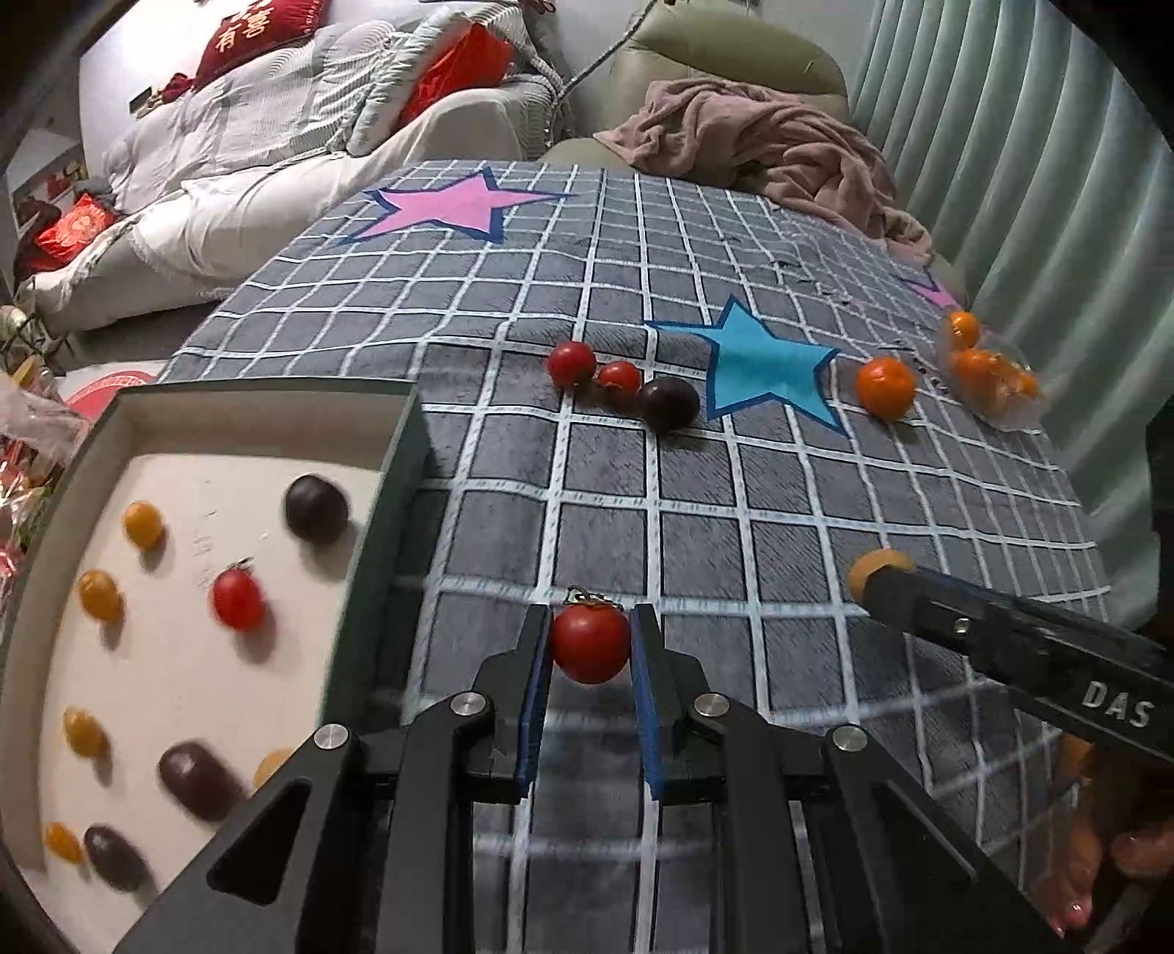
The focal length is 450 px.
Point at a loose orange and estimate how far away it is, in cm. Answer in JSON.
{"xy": [886, 387], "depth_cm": 21.7}
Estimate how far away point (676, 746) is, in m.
0.072
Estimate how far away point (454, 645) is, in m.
0.139
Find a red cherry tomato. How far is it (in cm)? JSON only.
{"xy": [591, 646], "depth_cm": 10.9}
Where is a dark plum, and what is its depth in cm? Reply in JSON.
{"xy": [670, 404], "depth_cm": 19.3}
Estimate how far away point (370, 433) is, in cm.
17.1
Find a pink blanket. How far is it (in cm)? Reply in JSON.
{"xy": [771, 162], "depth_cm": 67.3}
